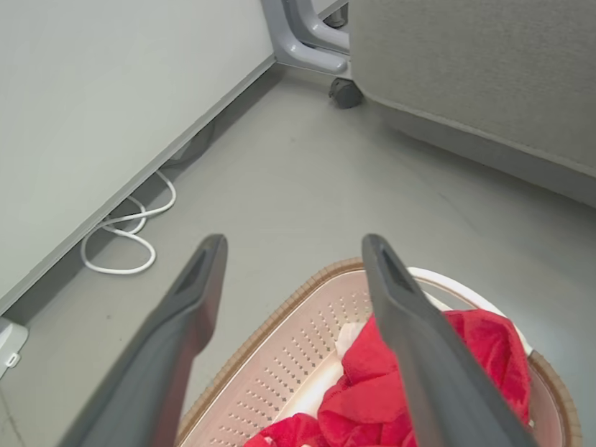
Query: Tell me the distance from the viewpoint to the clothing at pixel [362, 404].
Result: 0.309 meters.
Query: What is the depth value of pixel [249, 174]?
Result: 0.633 meters.
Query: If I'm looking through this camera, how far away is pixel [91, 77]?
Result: 0.460 meters.
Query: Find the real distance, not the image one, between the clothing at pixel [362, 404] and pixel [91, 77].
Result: 0.508 meters.
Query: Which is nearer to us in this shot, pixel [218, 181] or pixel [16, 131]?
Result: Pixel [16, 131].
